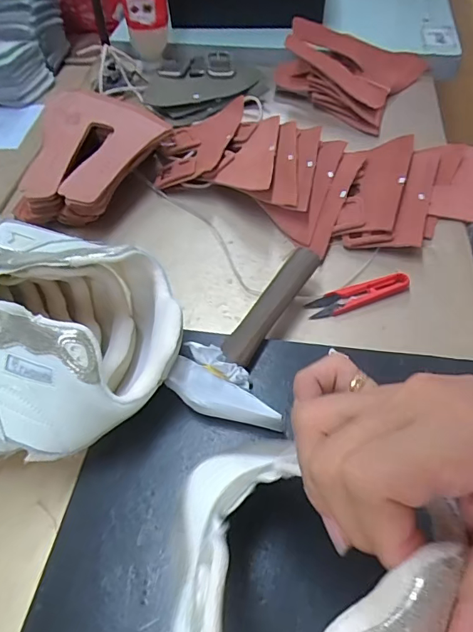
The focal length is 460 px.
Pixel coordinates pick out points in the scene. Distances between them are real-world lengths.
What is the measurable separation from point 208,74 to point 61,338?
49.0 cm

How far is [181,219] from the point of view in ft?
1.690

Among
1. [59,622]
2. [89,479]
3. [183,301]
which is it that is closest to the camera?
[59,622]

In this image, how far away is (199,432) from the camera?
0.351 meters

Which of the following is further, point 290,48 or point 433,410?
point 290,48

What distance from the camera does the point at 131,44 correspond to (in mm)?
665

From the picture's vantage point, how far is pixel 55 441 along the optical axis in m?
0.307

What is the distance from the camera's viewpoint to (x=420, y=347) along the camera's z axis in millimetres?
407

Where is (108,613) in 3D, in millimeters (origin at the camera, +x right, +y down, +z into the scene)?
(-78, 181, 289)

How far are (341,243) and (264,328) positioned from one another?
15.2 centimetres

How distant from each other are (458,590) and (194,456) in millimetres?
225

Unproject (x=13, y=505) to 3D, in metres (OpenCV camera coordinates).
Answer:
(-0.166, 0.141, 0.352)

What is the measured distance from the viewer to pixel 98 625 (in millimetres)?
286

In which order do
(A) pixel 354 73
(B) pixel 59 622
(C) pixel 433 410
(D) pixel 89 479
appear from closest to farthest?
(C) pixel 433 410 < (B) pixel 59 622 < (D) pixel 89 479 < (A) pixel 354 73

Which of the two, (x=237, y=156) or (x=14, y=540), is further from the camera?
(x=237, y=156)

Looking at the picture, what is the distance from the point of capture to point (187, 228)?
19.90 inches

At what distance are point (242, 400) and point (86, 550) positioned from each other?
0.463 ft

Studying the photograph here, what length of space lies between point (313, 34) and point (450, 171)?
26.0 cm

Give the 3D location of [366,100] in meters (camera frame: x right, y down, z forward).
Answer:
(0.167, -0.279, 0.579)

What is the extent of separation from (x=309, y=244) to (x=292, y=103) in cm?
26.5

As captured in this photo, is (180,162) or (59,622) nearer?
(59,622)

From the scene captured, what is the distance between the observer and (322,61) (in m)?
0.585

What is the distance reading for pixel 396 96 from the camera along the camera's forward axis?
612mm
